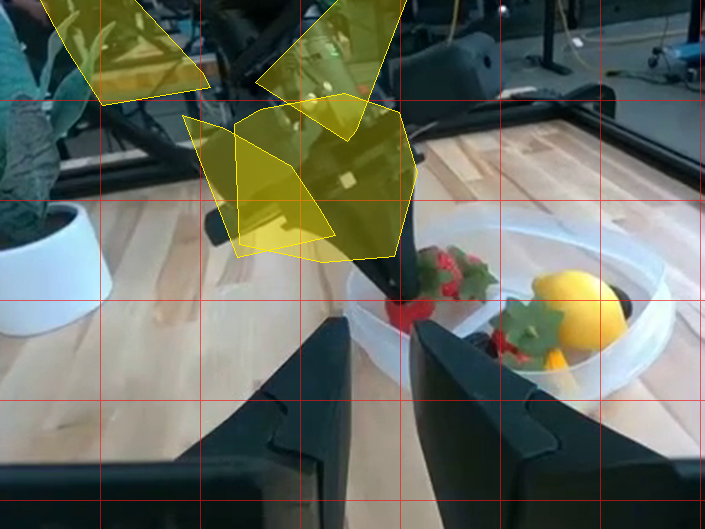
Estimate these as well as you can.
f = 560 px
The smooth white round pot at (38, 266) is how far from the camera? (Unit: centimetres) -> The z-distance from the camera to the smooth white round pot at (38, 266) is 41.3 cm.
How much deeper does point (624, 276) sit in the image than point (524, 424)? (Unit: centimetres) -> Point (624, 276) is more remote from the camera than point (524, 424) by 27.5 cm.
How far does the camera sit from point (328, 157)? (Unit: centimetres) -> The image puts point (328, 157) at a depth of 28.5 cm.
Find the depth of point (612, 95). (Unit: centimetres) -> The camera sees point (612, 95) at a depth of 72.2 cm.
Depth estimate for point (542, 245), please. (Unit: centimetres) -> The distance from the camera to point (542, 245) comes out to 38.9 cm.
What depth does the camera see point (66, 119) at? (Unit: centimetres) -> From the lens, point (66, 119) is about 41.7 cm away.
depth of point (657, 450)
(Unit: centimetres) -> Point (657, 450) appears at a camera distance of 27.7 cm.
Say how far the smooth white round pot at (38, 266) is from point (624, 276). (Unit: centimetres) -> The Euclidean distance from the smooth white round pot at (38, 266) to point (624, 276) measures 40.6 cm.
